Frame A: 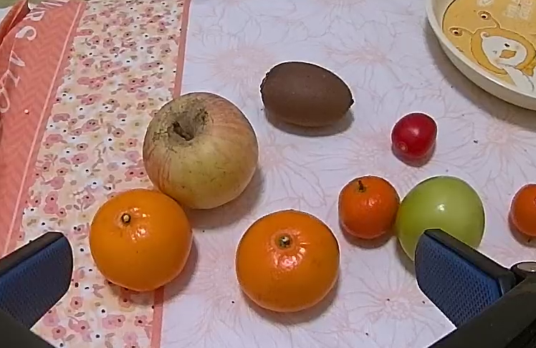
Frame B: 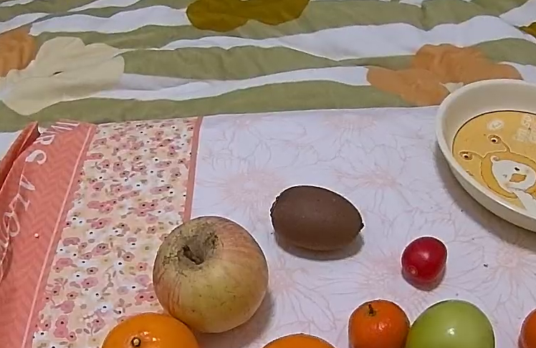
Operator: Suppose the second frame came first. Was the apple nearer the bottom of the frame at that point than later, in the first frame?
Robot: Yes.
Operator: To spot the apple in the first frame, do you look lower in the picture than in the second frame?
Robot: No.
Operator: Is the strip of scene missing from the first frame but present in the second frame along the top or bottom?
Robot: Top.
